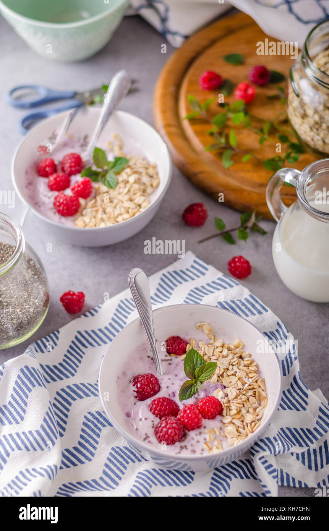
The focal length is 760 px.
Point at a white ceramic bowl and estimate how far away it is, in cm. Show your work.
Location: (165, 329)
Opposite edges: (101, 398), (275, 353)
Size in the image = √((275 - 101)² + (398 - 353)²) = 180 px
Physical size ≈ 14.4 cm
Distance from the camera = focal length × physical size / size in the image = 760 × 14.4 / 180 = 60.8 cm
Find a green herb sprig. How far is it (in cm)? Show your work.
Location: (243, 119)
Opposite edges: (191, 112), (299, 155)
Size in the image = √((299 - 191)² + (155 - 112)²) = 116 px
Physical size ≈ 11.9 cm
Distance from the camera = focal length × physical size / size in the image = 760 × 11.9 / 116 = 78.0 cm
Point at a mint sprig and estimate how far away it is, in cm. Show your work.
Location: (241, 229)
Opposite edges: (198, 242), (261, 219)
Size in the image = √((261 - 198)² + (242 - 219)²) = 67 px
Physical size ≈ 6.5 cm
Distance from the camera = focal length × physical size / size in the image = 760 × 6.5 / 67 = 73.7 cm
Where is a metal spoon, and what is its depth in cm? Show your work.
Location: (145, 309)
Opposite edges: (135, 267), (161, 375)
Size in the image = √((161 - 135)² + (375 - 267)²) = 111 px
Physical size ≈ 8.9 cm
Distance from the camera = focal length × physical size / size in the image = 760 × 8.9 / 111 = 60.9 cm
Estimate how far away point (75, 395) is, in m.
0.632
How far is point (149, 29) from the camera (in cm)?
90.6
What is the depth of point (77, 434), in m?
0.615
